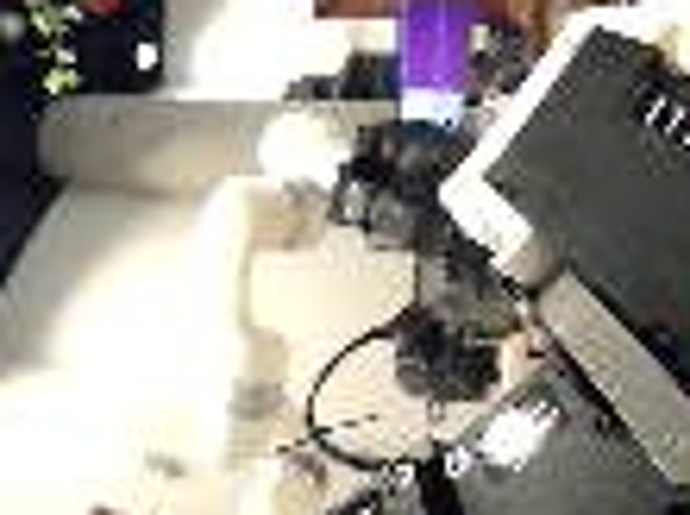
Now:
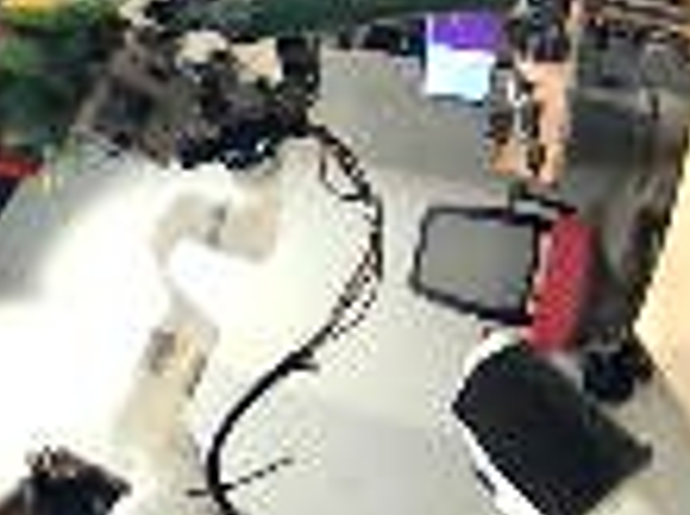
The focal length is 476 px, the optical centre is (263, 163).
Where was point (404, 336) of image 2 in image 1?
hidden
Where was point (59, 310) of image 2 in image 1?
[74, 375]
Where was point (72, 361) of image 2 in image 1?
[94, 421]
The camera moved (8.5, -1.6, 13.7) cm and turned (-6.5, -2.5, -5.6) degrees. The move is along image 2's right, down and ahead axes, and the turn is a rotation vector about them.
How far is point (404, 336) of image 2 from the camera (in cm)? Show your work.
Same point in image 1: hidden, so can't triangulate
Depth by eye: about 201.9 cm
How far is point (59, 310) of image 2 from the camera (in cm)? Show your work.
Same point in image 1: (74, 375)
Lens distortion: too large to triangulate
Depth by eye: about 248.4 cm
